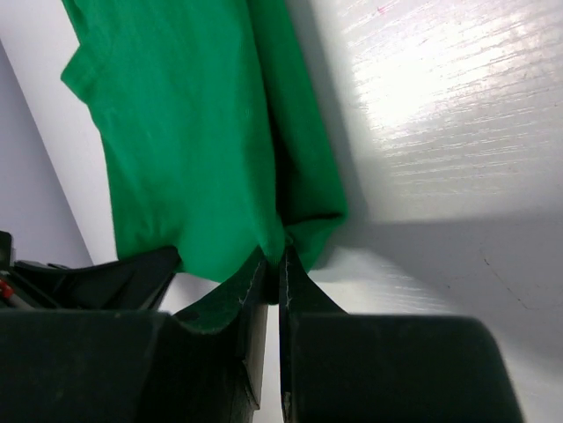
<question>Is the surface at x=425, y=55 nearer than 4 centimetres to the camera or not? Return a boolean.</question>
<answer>False</answer>
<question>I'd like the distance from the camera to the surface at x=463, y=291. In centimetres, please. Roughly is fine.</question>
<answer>12 centimetres</answer>
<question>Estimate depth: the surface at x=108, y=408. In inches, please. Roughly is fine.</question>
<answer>1 inch</answer>
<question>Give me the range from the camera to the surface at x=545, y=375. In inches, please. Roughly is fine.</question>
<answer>4 inches</answer>
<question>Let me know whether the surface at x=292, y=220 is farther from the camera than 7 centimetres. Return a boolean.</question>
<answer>True</answer>
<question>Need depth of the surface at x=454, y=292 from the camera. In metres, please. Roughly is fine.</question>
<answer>0.12 metres</answer>
